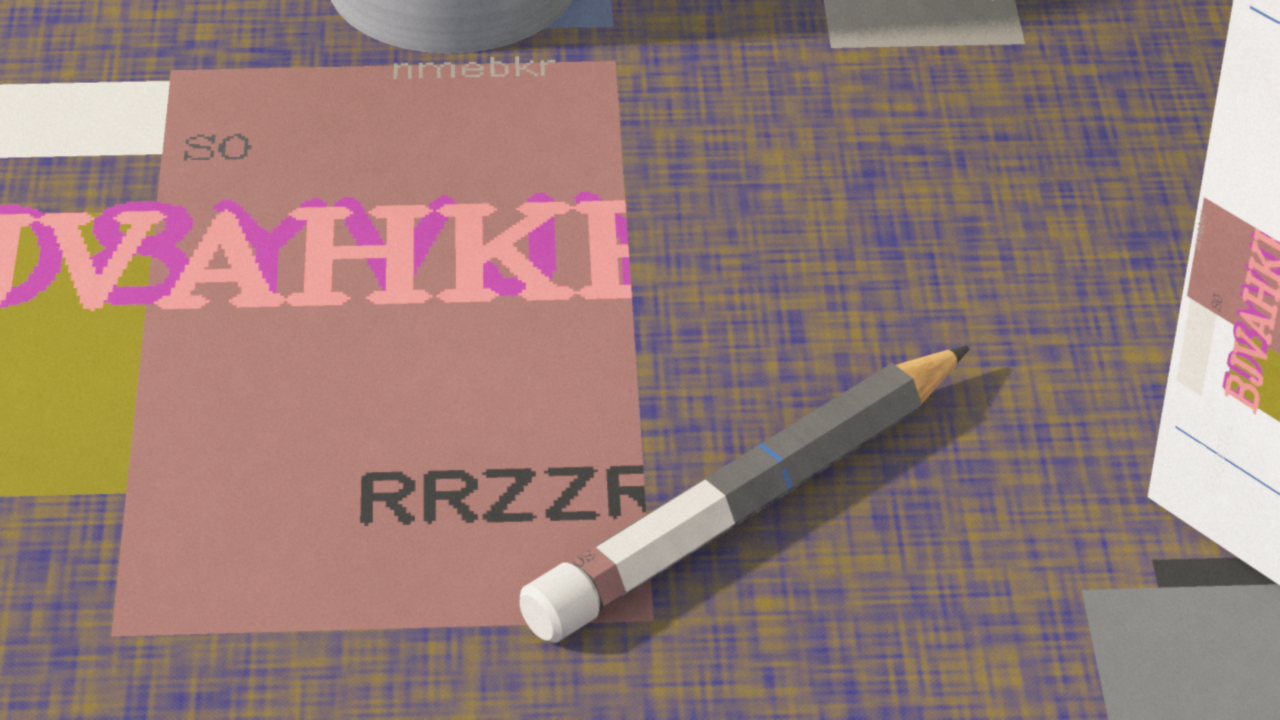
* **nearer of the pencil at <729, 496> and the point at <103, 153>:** pencil at <729, 496>
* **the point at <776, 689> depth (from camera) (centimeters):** 46.9
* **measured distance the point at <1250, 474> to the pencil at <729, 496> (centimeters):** 8.1
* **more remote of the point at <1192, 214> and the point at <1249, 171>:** point at <1192, 214>
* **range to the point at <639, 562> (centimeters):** 47.8
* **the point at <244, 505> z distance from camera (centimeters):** 49.7
